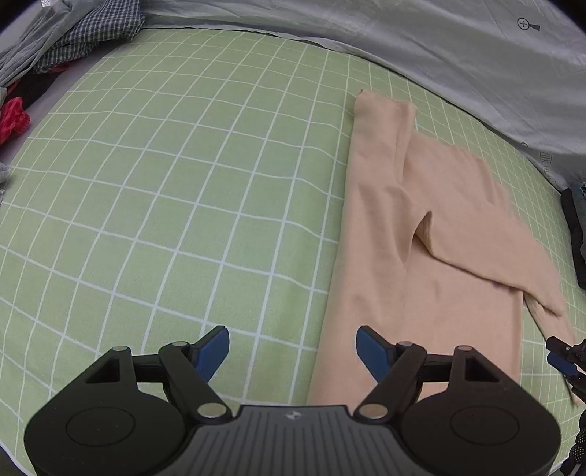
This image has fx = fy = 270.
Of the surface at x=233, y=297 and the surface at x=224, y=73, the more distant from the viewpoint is the surface at x=224, y=73.
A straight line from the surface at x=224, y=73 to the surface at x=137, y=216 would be 8.9 inches long.
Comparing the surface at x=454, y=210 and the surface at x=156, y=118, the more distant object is the surface at x=454, y=210.
